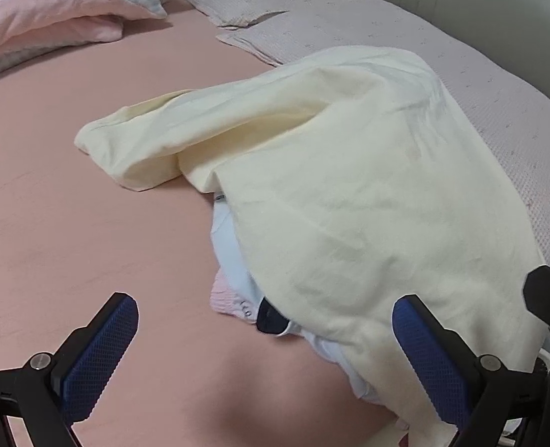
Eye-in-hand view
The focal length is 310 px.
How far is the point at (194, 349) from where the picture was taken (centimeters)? It's 22.0 centimeters away.
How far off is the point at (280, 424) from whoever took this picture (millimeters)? The point at (280, 424) sits about 192 millimeters away.
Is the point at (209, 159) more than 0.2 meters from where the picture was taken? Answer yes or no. Yes
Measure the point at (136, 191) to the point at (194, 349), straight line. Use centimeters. I'd say 17.2 centimeters.
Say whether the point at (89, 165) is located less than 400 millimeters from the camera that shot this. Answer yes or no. Yes
